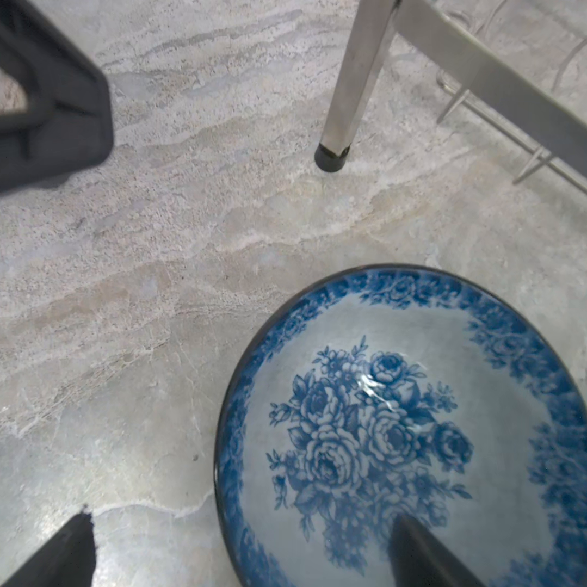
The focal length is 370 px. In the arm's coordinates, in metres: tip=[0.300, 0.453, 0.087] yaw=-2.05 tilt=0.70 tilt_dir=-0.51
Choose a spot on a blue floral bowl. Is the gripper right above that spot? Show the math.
Blue floral bowl: at (410, 451)
Going straight down, the gripper lands at: (245, 489)
Error right in the image ≈ 0.068 m
Error up in the image ≈ 0.016 m
Image right, in the arm's axes = (cos(yaw), sin(yaw)) = (cos(-2.05), sin(-2.05)) = (-0.461, -0.887)
Image up, in the arm's axes = (-sin(yaw), cos(yaw)) = (0.887, -0.461)
Move = error right × image right + error up × image up = 0.068 × (-0.461, -0.887) + 0.016 × (0.887, -0.461) = (-0.017, -0.068) m
New position = tip + move = (0.300, 0.453) + (-0.017, -0.068) = (0.283, 0.385) m
Length of the move = √((-0.017)² + (-0.068)²) = 0.070 m
Lined up (within 0.02 m)? 0.070 ≥ 0.02, so no
